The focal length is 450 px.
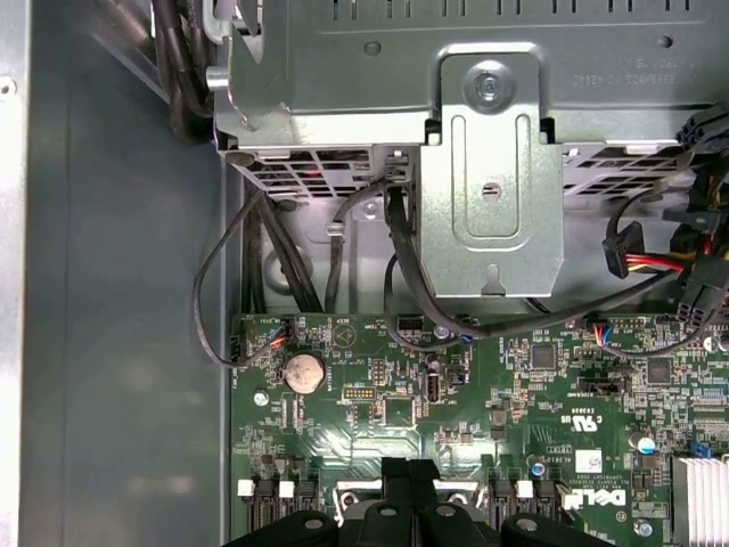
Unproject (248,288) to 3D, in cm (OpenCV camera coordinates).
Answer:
(-6.5, 0.5, 25.2)

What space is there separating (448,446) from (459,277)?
117 mm

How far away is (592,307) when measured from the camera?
21.9cm

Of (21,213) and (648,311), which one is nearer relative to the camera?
(21,213)

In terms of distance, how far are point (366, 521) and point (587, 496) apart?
7.04 inches

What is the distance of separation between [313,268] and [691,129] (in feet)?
0.590

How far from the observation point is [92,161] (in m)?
0.131

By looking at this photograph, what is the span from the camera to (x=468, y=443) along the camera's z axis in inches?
9.09

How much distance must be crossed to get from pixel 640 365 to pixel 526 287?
122 mm

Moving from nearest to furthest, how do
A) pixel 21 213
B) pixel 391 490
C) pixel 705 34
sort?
pixel 21 213
pixel 391 490
pixel 705 34

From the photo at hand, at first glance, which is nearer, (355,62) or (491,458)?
(355,62)

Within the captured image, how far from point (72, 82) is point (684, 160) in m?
0.203

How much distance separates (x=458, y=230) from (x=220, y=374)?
0.483 ft

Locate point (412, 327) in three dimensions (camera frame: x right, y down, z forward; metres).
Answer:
(0.025, 0.025, 0.232)

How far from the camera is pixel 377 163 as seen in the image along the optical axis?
179mm

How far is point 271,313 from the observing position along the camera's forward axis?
0.258 m

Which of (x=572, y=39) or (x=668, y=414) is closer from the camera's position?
(x=572, y=39)

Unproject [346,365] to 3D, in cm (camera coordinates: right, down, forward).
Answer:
(-0.9, 4.5, 23.5)

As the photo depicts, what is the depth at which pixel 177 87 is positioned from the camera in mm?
155

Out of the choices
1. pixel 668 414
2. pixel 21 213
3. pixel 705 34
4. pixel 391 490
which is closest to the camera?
pixel 21 213

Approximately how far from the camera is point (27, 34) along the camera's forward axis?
0.096 meters

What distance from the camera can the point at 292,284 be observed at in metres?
0.247

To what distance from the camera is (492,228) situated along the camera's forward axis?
15.2cm
